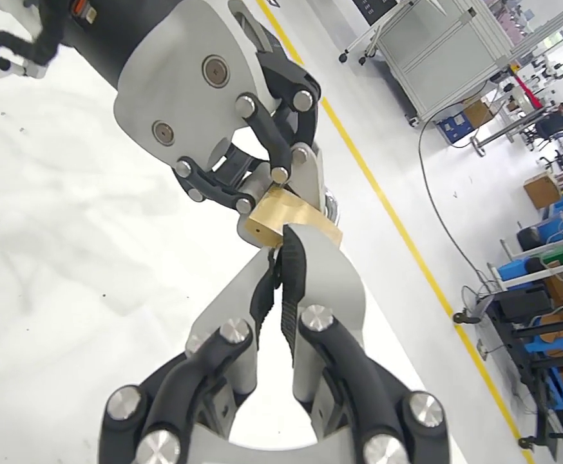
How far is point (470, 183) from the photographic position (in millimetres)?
3494

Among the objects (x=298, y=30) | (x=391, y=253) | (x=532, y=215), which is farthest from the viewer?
(x=532, y=215)

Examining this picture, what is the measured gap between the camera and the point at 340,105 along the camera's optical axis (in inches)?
94.70

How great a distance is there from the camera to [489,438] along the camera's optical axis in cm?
185.1

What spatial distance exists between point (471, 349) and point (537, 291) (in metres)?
0.560

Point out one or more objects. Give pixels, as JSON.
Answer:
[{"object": "brass lock", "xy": [290, 219]}]

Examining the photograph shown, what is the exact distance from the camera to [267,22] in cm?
229.4

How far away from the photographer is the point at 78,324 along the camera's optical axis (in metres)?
0.252

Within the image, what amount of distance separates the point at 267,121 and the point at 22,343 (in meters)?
0.265

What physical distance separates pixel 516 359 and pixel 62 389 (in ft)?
8.865

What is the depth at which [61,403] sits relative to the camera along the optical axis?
0.220 meters

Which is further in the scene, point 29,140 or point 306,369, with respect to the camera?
point 29,140

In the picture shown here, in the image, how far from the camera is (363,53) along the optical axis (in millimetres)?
3146

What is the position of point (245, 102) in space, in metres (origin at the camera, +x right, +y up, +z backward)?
(-0.013, 0.050, -0.119)

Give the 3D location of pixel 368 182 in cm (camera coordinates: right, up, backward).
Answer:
(60.5, 34.5, -216.9)

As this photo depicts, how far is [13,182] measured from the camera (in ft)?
0.860

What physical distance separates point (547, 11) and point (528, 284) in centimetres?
223.1

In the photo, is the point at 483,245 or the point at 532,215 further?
the point at 532,215
